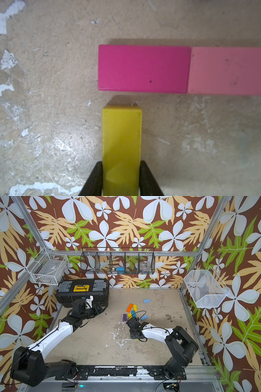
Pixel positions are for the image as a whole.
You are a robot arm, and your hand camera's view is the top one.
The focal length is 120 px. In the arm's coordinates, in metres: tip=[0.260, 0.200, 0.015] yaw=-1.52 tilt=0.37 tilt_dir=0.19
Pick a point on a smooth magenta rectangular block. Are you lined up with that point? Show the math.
Smooth magenta rectangular block: at (143, 68)
Spot straight below the gripper: (120, 168)
Error right in the image ≈ 0.015 m
Error up in the image ≈ 0.072 m
Image right, in the arm's axes = (cos(yaw), sin(yaw)) = (cos(-1.52), sin(-1.52)) = (0.051, -0.999)
Image up, in the arm's axes = (-sin(yaw), cos(yaw)) = (0.999, 0.051)
Move = error right * image right + error up * image up = 0.015 * (0.051, -0.999) + 0.072 * (0.999, 0.051) = (0.073, -0.011) m
Goal = tip + move = (0.260, 0.200) + (0.073, -0.011) = (0.333, 0.189) m
Distance to move = sqrt(0.073^2 + (-0.011)^2) = 0.074 m
Lined up (within 0.02 m)? 0.074 >= 0.02, so no
